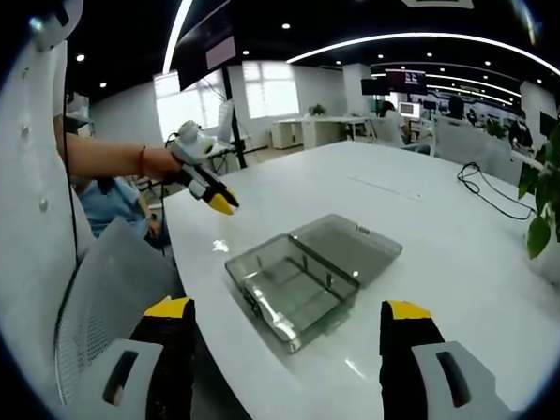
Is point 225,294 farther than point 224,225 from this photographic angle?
No

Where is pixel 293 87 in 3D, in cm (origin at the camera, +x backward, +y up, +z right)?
(-501.4, 359.4, 35.2)

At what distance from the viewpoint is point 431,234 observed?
1.048ft

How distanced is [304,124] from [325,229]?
13.334 feet

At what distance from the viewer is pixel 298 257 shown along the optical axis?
31.8cm

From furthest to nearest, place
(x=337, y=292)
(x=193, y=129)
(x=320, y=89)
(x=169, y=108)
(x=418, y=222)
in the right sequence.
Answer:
(x=320, y=89)
(x=169, y=108)
(x=418, y=222)
(x=193, y=129)
(x=337, y=292)

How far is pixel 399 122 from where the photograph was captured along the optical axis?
177.0 cm

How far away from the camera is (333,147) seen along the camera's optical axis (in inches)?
43.35

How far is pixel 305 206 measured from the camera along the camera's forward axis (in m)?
0.503

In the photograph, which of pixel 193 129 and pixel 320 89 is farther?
pixel 320 89

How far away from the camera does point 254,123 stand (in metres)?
4.906

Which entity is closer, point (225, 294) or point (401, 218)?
point (225, 294)

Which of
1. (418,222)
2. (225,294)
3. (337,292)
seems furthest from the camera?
(418,222)

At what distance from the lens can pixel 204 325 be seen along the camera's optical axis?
0.233m

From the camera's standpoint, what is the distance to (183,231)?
0.482 meters

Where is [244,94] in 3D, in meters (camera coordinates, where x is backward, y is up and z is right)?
(-4.508, 3.035, -0.957)

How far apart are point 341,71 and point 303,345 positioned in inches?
298.65

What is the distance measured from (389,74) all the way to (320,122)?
1948mm

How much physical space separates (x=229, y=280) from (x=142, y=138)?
5038 mm

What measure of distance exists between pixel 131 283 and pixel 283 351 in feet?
0.767

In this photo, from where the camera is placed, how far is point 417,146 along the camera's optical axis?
1.776m

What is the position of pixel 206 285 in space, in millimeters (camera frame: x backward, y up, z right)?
(-306, -128, -126)

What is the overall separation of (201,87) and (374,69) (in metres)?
4.978
